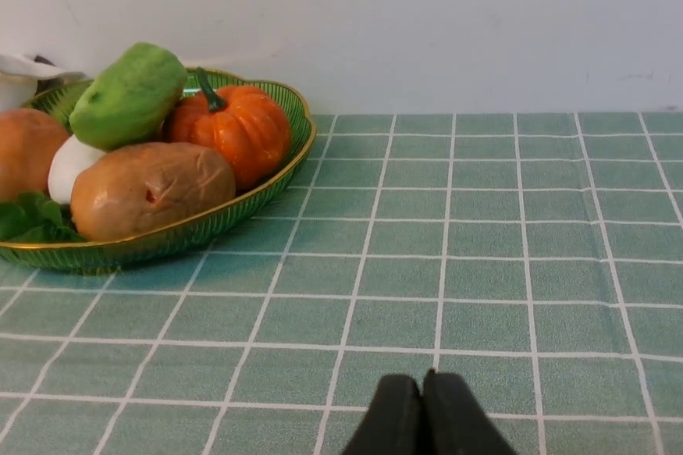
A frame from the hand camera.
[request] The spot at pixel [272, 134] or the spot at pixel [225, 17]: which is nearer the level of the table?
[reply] spot at pixel [272, 134]
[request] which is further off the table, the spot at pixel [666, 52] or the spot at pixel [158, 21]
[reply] spot at pixel [158, 21]
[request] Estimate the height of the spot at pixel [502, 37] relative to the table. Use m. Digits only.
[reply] 0.061
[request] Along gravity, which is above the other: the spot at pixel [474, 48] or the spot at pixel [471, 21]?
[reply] spot at pixel [471, 21]
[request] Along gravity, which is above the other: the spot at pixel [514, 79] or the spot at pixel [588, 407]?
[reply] spot at pixel [514, 79]
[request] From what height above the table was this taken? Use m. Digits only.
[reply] 0.236
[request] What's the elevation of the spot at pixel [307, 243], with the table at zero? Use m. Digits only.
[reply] 0.000
